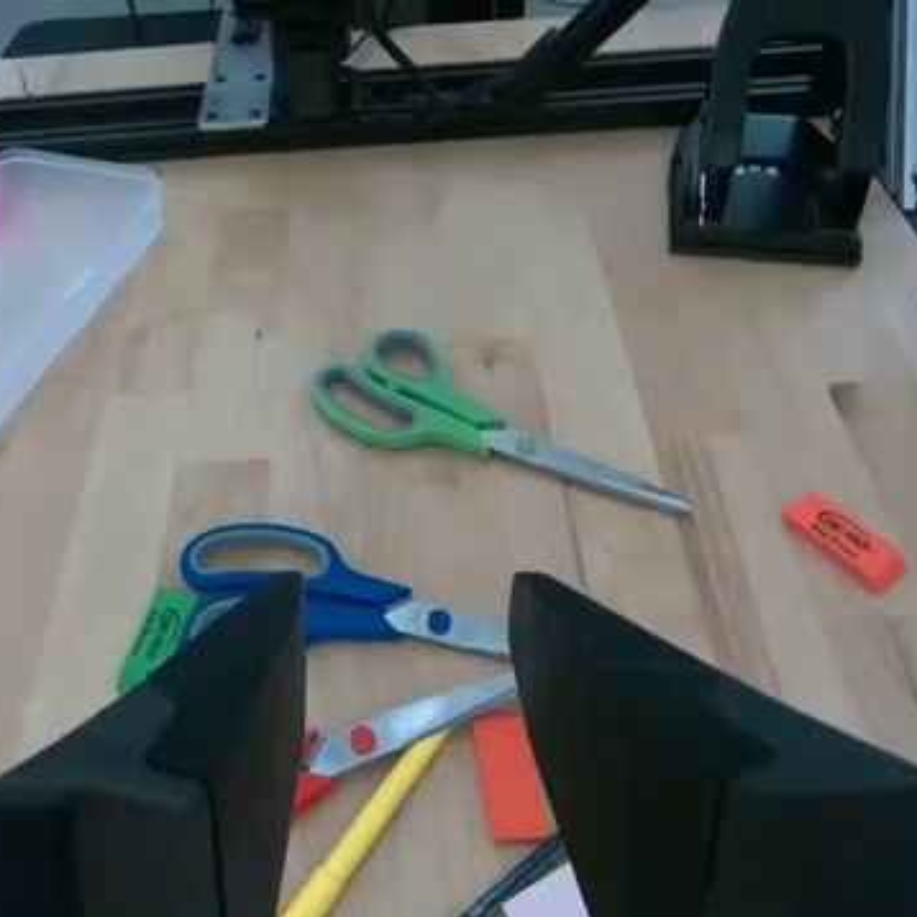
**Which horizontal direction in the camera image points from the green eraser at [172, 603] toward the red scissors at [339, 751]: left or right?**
right

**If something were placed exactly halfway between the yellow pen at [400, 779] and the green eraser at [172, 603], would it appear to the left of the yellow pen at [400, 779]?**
yes

